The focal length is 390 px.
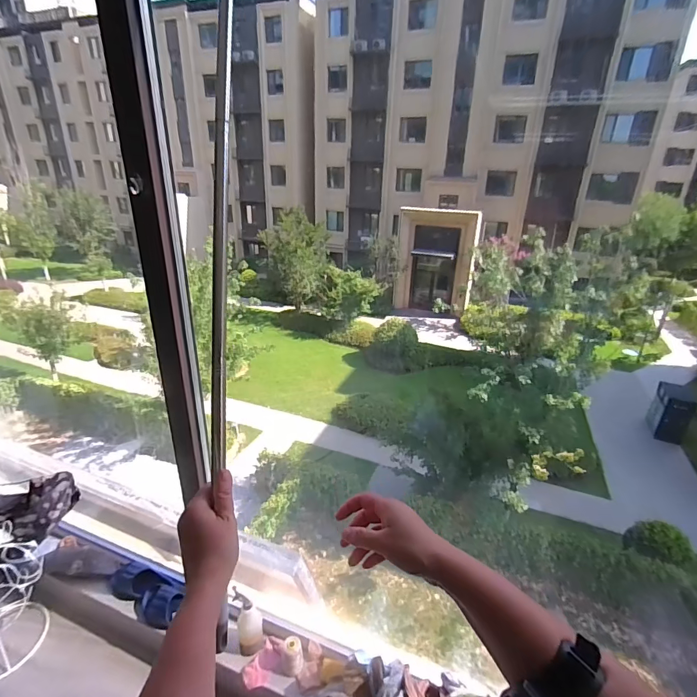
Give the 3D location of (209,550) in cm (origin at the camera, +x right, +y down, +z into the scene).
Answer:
(-15.6, 22.8, 44.3)

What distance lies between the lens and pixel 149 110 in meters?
0.826

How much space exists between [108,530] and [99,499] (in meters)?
0.148

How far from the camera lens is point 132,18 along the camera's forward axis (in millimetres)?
766

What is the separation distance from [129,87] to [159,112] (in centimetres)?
6.4

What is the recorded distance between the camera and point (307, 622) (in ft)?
4.826

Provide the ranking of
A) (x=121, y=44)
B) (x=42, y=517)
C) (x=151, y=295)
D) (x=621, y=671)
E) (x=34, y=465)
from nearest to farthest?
(x=621, y=671) < (x=121, y=44) < (x=151, y=295) < (x=42, y=517) < (x=34, y=465)

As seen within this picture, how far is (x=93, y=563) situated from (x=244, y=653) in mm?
676

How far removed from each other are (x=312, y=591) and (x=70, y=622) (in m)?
0.908

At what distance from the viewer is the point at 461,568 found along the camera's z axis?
0.407m

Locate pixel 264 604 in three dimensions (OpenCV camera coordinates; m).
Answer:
(-0.319, 0.968, 1.490)

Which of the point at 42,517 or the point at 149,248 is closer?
the point at 149,248

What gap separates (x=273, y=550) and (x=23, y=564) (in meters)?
0.854

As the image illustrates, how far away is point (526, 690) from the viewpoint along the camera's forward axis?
0.333 meters

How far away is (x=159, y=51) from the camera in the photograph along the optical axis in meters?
0.831

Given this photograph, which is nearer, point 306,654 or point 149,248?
point 149,248

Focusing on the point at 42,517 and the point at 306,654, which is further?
the point at 42,517

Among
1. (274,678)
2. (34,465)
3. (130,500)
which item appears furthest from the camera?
(34,465)

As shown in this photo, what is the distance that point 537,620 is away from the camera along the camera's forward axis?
14.67 inches

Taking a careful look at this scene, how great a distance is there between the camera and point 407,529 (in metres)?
0.441

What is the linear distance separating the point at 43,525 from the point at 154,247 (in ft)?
4.061

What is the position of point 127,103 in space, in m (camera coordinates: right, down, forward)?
(-0.457, -0.506, 0.814)

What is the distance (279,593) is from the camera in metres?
1.515
